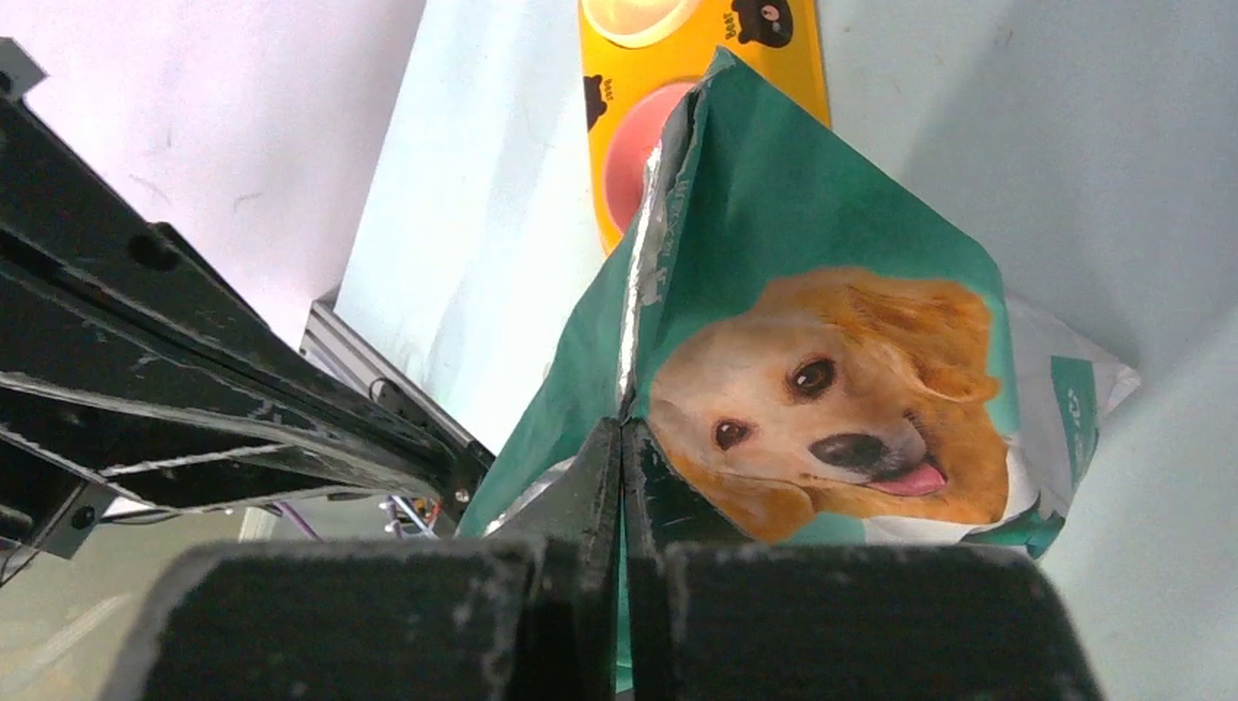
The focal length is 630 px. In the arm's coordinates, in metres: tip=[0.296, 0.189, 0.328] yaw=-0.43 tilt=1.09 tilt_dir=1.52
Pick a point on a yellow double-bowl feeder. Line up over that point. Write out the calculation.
Yellow double-bowl feeder: pixel (651, 40)
Going straight down, the gripper lands at: (920, 409)
Gap right in the image ≈ -0.169 m
Gap up in the image ≈ 0.290 m
Image right, in the arm's axes = (cos(yaw), sin(yaw)) = (cos(-0.43), sin(-0.43)) = (0.909, -0.417)
Image up, in the arm's axes = (-sin(yaw), cos(yaw)) = (0.417, 0.909)
Move = gap right × image right + gap up × image up = -0.169 × (0.909, -0.417) + 0.290 × (0.417, 0.909) = (-0.033, 0.334) m
Target = tip + move = (0.296, 0.189) + (-0.033, 0.334) = (0.263, 0.523) m
Length of the move = √((-0.033)² + 0.334²) = 0.336 m
Lined up before the move (within 0.02 m)? 0.336 ≥ 0.02, so no
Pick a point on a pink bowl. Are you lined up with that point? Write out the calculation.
Pink bowl: pixel (638, 132)
Going straight down, the gripper lands at: (920, 409)
Gap right in the image ≈ -0.191 m
Gap up in the image ≈ 0.225 m
Image right, in the arm's axes = (cos(yaw), sin(yaw)) = (cos(-0.43), sin(-0.43)) = (0.909, -0.417)
Image up, in the arm's axes = (-sin(yaw), cos(yaw)) = (0.417, 0.909)
Move = gap right × image right + gap up × image up = -0.191 × (0.909, -0.417) + 0.225 × (0.417, 0.909) = (-0.080, 0.284) m
Target = tip + move = (0.296, 0.189) + (-0.080, 0.284) = (0.216, 0.473) m
Length of the move = √((-0.080)² + 0.284²) = 0.295 m
Lined up (within 0.02 m)? 0.295 ≥ 0.02, so no
